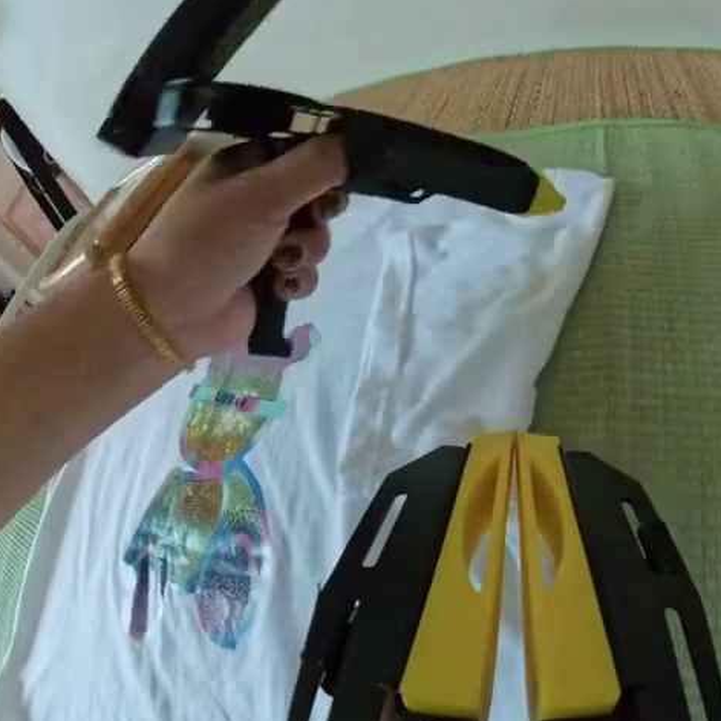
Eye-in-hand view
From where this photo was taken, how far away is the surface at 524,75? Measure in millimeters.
Roughly 599 millimeters from the viewpoint.
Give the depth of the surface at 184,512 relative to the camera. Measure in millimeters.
I'd say 378 millimeters.
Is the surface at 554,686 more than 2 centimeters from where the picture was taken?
Yes
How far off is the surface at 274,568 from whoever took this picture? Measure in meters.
Maybe 0.291 meters.
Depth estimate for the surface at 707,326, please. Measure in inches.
The camera is 8.9 inches from the surface at 707,326.
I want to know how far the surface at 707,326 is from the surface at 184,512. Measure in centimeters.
My estimate is 45.4 centimeters.
